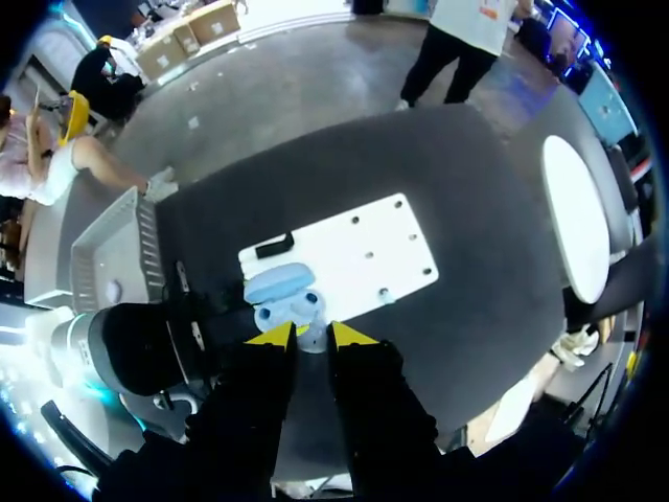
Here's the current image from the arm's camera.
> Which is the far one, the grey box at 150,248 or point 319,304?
The grey box at 150,248.
